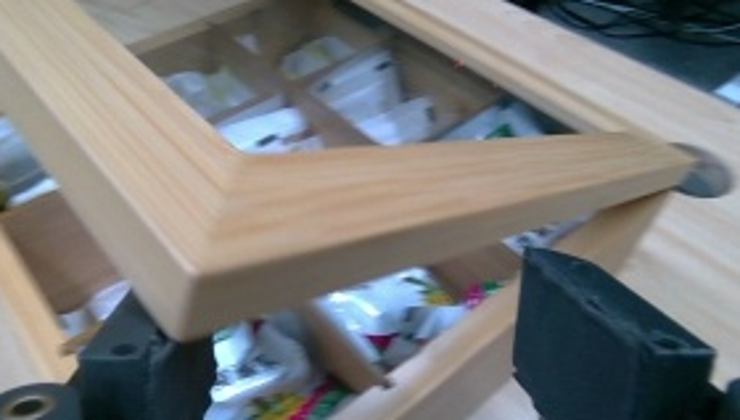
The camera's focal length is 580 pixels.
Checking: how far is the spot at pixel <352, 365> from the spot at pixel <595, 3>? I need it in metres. 2.008m
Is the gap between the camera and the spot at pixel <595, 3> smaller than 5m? yes
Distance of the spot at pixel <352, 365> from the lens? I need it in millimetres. 182mm
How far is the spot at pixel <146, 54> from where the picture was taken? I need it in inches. 11.2in
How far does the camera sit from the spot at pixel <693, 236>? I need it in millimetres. 326mm
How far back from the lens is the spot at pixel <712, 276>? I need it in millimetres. 308mm
